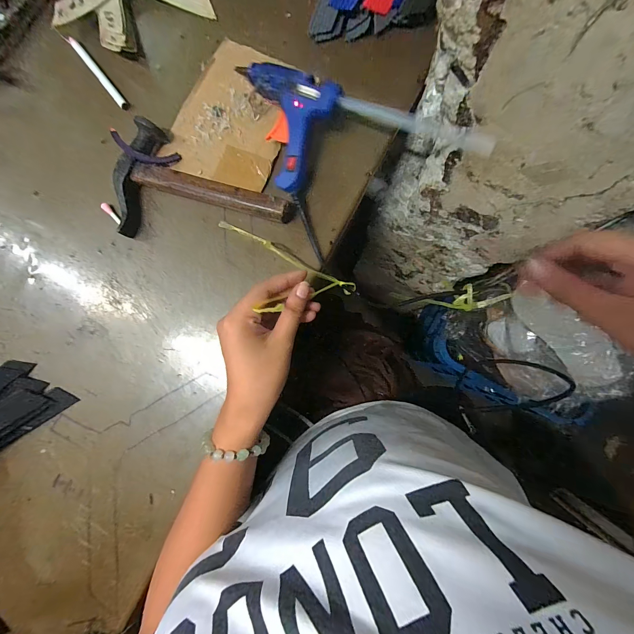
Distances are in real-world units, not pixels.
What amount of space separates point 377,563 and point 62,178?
0.464 m

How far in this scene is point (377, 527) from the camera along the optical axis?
0.535ft

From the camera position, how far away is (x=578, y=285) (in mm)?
200

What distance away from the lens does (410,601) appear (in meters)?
0.135

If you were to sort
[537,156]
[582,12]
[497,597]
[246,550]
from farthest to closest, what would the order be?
1. [537,156]
2. [246,550]
3. [582,12]
4. [497,597]

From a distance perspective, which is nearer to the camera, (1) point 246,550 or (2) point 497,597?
(2) point 497,597

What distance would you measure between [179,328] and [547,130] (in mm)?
356

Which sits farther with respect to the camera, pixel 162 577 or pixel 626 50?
pixel 162 577

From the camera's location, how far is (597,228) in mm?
265

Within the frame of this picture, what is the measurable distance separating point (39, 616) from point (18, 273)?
0.358 meters

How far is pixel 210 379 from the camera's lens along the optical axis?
310 mm

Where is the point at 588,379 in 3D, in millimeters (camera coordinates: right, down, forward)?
(469, 107, 518)

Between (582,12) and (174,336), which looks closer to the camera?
(582,12)

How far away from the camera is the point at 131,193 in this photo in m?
0.318

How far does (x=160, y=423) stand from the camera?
0.308 meters

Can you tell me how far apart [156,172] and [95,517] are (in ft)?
1.187

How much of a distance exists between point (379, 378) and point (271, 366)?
0.228 metres

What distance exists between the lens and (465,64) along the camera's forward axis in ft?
0.674

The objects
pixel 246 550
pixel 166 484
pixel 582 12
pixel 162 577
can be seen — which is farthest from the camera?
pixel 166 484

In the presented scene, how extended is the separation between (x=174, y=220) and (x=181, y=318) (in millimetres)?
109

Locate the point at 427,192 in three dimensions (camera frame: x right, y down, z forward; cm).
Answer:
(12.7, -14.3, 34.5)

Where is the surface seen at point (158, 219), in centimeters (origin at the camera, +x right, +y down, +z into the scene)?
(-17.4, -10.8, 33.1)

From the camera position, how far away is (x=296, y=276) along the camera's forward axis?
0.264m
